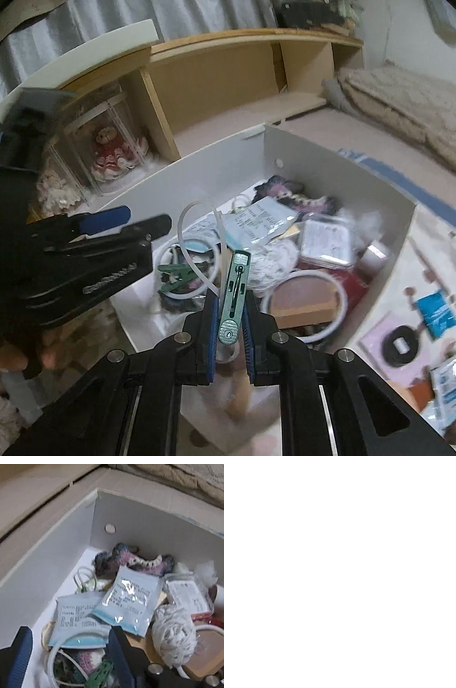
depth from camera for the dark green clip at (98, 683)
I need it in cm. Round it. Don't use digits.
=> fifteen centimetres
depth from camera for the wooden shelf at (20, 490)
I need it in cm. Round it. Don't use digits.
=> forty-eight centimetres
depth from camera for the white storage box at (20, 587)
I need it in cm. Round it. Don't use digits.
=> sixteen centimetres
